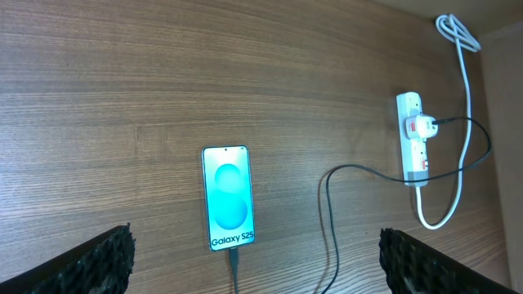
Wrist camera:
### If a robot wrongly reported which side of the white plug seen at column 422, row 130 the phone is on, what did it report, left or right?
right

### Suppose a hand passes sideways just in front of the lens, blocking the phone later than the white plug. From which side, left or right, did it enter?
right

